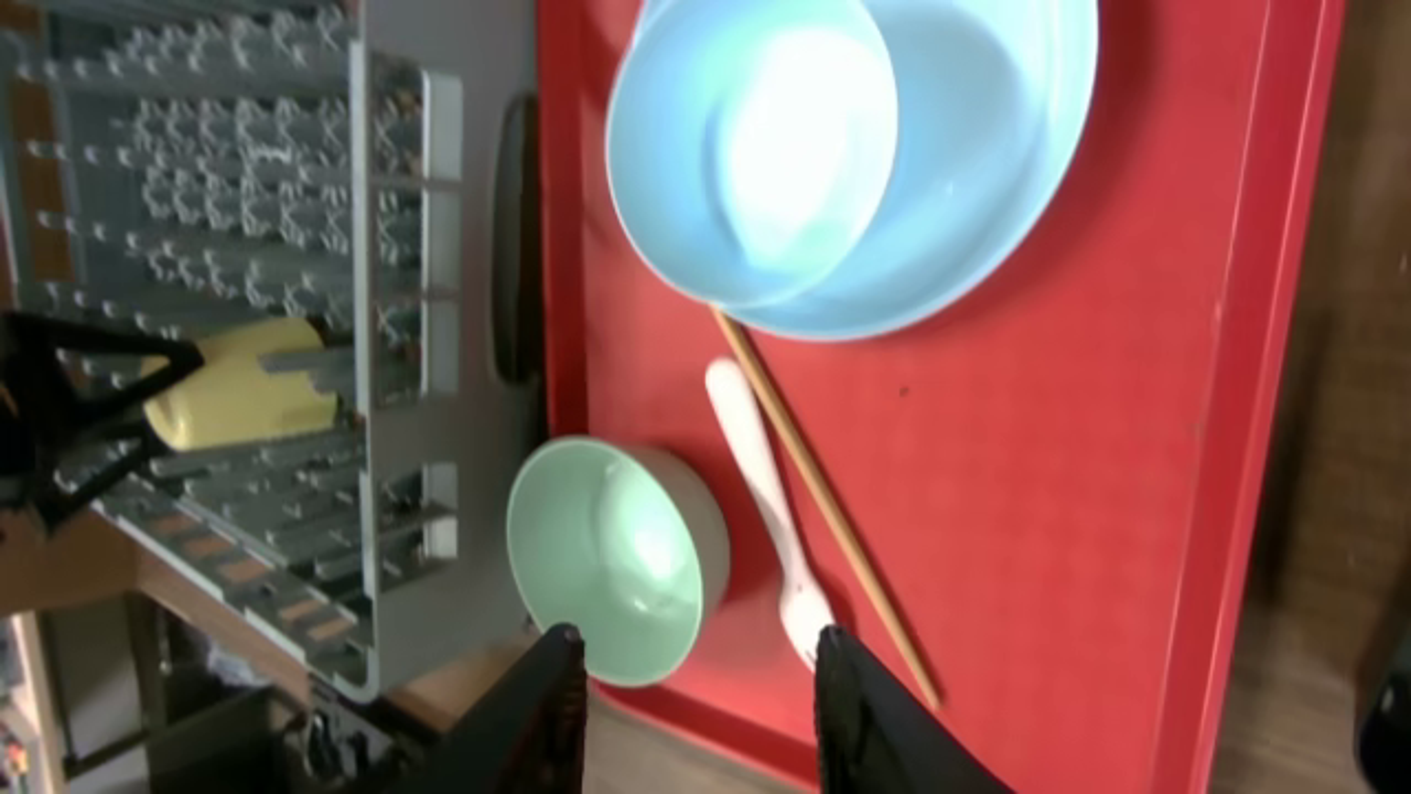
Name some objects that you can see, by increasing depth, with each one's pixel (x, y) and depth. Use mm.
light blue plate: [995, 95]; 247 mm
red tray: [1054, 475]; 261 mm
grey dish rack: [364, 173]; 297 mm
light blue bowl: [750, 144]; 301 mm
wooden chopstick: [737, 336]; 318 mm
white plastic spoon: [805, 612]; 319 mm
green cup: [627, 548]; 381 mm

